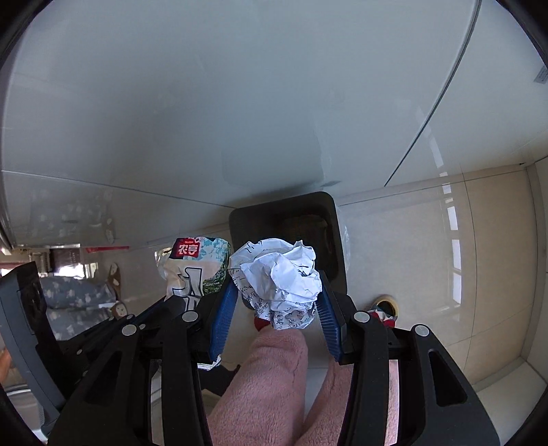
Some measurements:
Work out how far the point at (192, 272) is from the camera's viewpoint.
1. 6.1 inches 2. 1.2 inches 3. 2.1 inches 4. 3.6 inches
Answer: 1
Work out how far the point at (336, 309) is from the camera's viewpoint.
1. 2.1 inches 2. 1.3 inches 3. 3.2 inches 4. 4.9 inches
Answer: 3
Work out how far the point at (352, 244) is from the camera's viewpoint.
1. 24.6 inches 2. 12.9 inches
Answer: 1
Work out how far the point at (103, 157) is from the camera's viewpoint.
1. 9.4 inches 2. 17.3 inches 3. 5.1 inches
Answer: 3
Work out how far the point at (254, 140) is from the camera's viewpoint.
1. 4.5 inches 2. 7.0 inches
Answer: 2
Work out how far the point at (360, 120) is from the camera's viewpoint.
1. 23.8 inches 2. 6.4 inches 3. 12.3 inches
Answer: 2
